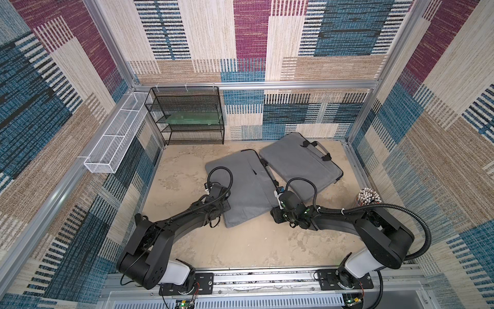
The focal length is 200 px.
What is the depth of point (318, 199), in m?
0.99
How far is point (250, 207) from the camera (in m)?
0.91
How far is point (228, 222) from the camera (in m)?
0.88
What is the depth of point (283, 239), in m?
0.86
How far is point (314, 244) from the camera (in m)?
0.85
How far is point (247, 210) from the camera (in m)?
0.91
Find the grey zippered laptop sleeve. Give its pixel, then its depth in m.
(253, 193), 0.962 m
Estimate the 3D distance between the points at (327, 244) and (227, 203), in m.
0.47
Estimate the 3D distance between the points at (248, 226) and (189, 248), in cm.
26.8
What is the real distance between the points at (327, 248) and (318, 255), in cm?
5.1
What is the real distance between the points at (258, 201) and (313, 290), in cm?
40.2
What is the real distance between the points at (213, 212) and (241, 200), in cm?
28.7
